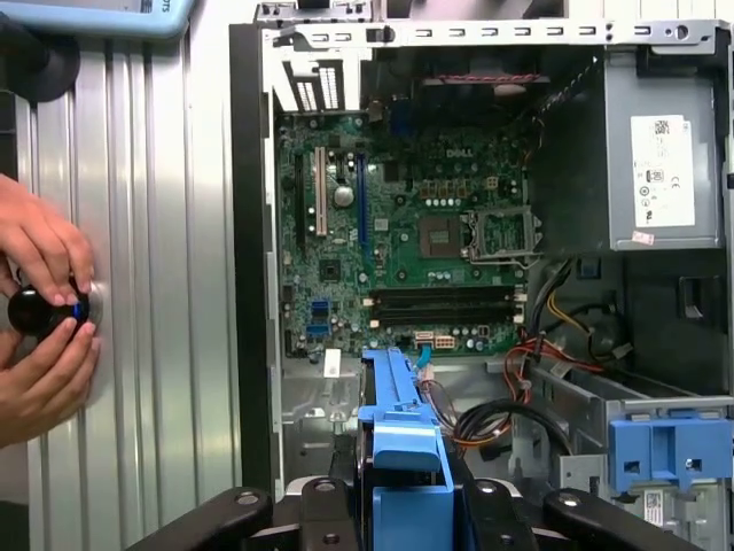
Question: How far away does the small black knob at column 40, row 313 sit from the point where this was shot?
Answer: Relative to the camera, the small black knob at column 40, row 313 sits at a depth of 16.4 inches.

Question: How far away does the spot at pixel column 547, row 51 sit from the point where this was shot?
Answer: Relative to the camera, the spot at pixel column 547, row 51 sits at a depth of 12.1 inches.

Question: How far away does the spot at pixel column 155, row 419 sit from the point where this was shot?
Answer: Relative to the camera, the spot at pixel column 155, row 419 sits at a depth of 18.4 inches.

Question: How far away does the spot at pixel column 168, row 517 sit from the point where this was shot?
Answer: Relative to the camera, the spot at pixel column 168, row 517 sits at a depth of 18.4 inches.

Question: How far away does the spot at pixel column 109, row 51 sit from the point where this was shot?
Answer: Relative to the camera, the spot at pixel column 109, row 51 sits at a depth of 18.2 inches.

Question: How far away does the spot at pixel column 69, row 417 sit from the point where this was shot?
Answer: Relative to the camera, the spot at pixel column 69, row 417 sits at a depth of 18.3 inches.

